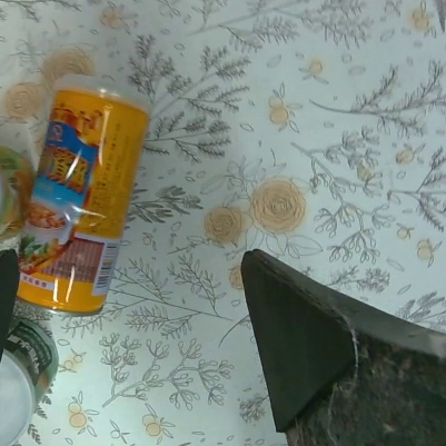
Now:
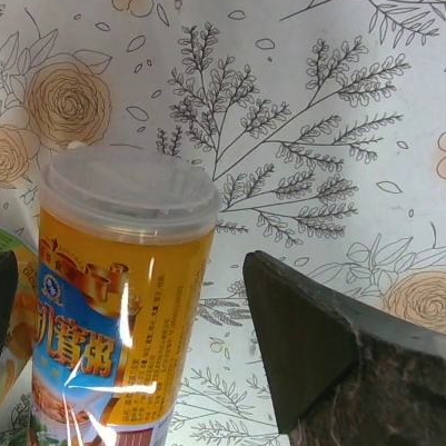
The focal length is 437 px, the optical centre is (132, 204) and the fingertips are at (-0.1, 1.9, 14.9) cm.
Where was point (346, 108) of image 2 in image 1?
[221, 82]
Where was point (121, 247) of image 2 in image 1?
[100, 100]
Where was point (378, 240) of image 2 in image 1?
[244, 160]
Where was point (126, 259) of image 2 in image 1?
[101, 108]
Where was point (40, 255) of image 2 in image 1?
[50, 120]
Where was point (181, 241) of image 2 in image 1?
[132, 106]
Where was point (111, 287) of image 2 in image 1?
[91, 125]
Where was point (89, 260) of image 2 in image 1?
[81, 109]
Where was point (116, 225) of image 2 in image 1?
[98, 88]
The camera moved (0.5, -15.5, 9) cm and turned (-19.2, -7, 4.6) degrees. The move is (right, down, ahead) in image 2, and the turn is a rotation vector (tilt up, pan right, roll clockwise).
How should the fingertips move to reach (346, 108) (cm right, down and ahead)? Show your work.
Same point in image 1: (221, 82)
Lens distortion: small
With the camera's turn undone = (221, 82) rotated by (19.2, 7, -4.6) degrees = (281, -120)
Parallax in y = -120 - 108 = -228 px
Pixels from centre = -120 - 204 = -324 px
Depth = (focal length * move down - pixels from centre * move ahead) / parallax = (437 * (-15.5) - (-324) * 9) / (-228) = (-6773.5 - (-2916)) / (-228) = -3857.5 / (-228) = 16.9 cm
Right of the camera = (x - centre x) * depth / focal length = (346 - 132) * 16.9 / 437 = 8.3 cm
Down from the camera = (y - centre y) * depth / focal length = (108 - 204) * 16.9 / 437 = -3.7 cm
Offset = (right, down, depth) - fingertips = (8.3, -3.7, 16.9) - (-0.1, 1.9, 14.9) = (8.4, -5.6, 2.0) cm
Is that point where the fingertips would close? no
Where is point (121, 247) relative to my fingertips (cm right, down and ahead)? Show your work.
Same point in image 1: (100, 100)
Lens distortion: small
With the camera's turn undone = (100, 100) rotated by (19.2, 7, -4.6) degrees = (137, -73)
Parallax in y = -73 - 247 = -320 px
Pixels from centre = -73 - 204 = -277 px
Depth = (focal length * move down - pixels from centre * move ahead) / parallax = (437 * (-15.5) - (-277) * 9) / (-320) = (-6773.5 - (-2493)) / (-320) = -4280.5 / (-320) = 13.4 cm
Right of the camera = (x - centre x) * depth / focal length = (121 - 132) * 13.4 / 437 = -0.3 cm
Down from the camera = (y - centre y) * depth / focal length = (247 - 204) * 13.4 / 437 = 1.3 cm
Offset = (right, down, depth) - fingertips = (-0.3, 1.3, 13.4) - (-0.1, 1.9, 14.9) = (-0.2, -0.6, -1.5) cm
Is that point where the fingertips would close? maybe
